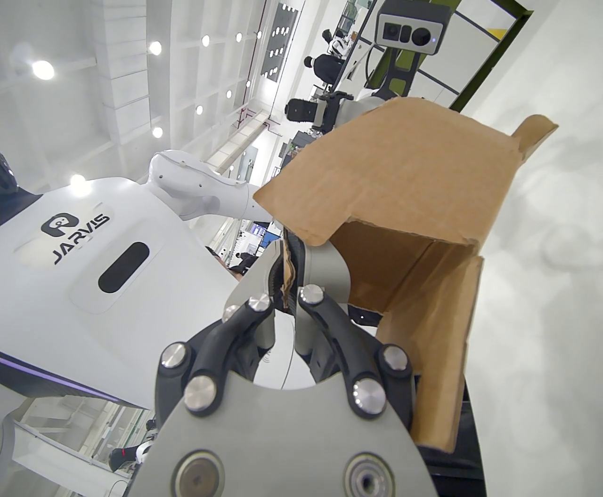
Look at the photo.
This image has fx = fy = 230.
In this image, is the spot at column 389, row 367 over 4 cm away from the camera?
yes

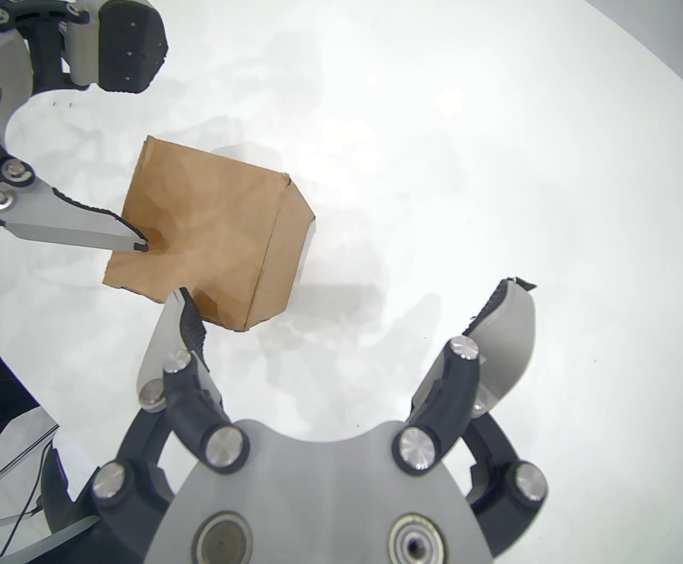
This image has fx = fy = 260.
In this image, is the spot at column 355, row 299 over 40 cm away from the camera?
no

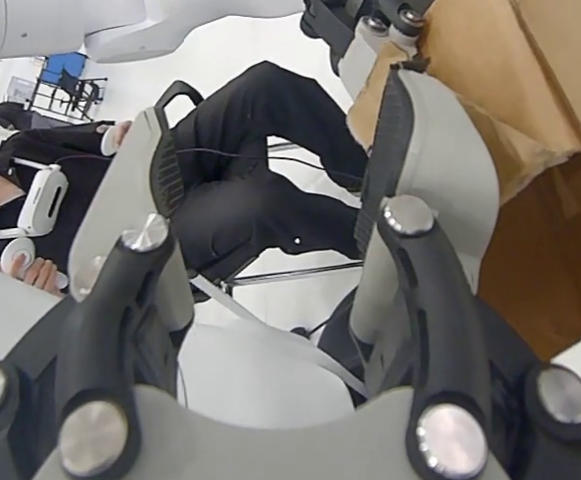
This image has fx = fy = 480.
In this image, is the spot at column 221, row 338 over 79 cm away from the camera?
no

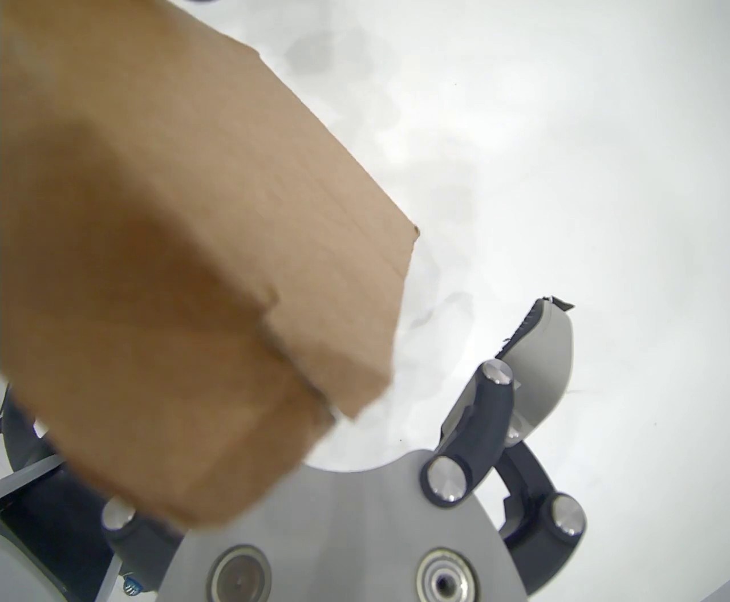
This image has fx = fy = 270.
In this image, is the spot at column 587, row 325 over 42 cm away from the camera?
no

